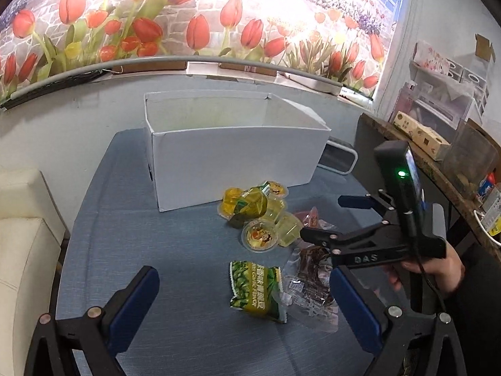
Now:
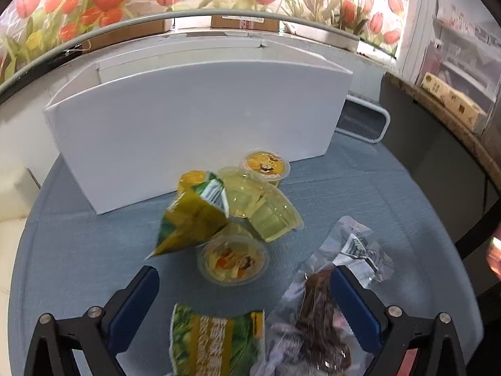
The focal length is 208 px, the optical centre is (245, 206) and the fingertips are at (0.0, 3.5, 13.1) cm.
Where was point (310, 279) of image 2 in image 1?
[302, 250]
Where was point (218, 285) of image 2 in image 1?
[251, 253]
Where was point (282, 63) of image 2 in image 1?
[286, 127]
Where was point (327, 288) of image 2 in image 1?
[313, 255]
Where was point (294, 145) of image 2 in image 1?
[289, 176]
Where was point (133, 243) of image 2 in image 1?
[192, 232]
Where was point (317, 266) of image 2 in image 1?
[306, 245]
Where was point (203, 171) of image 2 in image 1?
[239, 188]
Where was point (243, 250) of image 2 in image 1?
[267, 229]
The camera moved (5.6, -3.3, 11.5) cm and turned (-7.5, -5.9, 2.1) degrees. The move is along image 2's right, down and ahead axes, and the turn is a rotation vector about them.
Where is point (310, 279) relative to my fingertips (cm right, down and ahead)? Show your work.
Same point in image 1: (302, 250)
Lens distortion: small
With the camera's turn undone = (302, 250) rotated by (7.5, 5.9, -2.1) degrees = (326, 221)
Disparity in y = 221 - 279 = -58 px
Pixels from centre = 221 - 206 = 15 px
Depth = (focal length · move down - pixels from centre · move ahead) / disparity = (208 · (-3.3) - 15 · 11.5) / (-58) = (-686.4 - 172.5) / (-58) = -858.9 / (-58) = 14.8 cm
Right of the camera ≈ 5.0 cm
Down from the camera ≈ 5.6 cm
Offset = (right, down, depth) - fingertips = (5.0, 5.6, 14.8) - (0.0, 3.5, 13.1) = (5.0, 2.1, 1.7) cm
If I closed now, would that point be between the fingertips? no
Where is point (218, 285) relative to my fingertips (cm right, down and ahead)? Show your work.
Same point in image 1: (251, 253)
Lens distortion: small
With the camera's turn undone = (251, 253) rotated by (7.5, 5.9, -2.1) degrees = (273, 225)
Disparity in y = 225 - 285 = -60 px
Pixels from centre = 225 - 206 = 19 px
Depth = (focal length · move down - pixels from centre · move ahead) / disparity = (208 · (-3.3) - 19 · 11.5) / (-60) = (-686.4 - 218.5) / (-60) = -904.9 / (-60) = 15.1 cm
Right of the camera ≈ -2.1 cm
Down from the camera ≈ 6.0 cm
Offset = (right, down, depth) - fingertips = (-2.1, 6.0, 15.1) - (0.0, 3.5, 13.1) = (-2.1, 2.5, 2.0) cm
If I closed now, would that point be between the fingertips? no
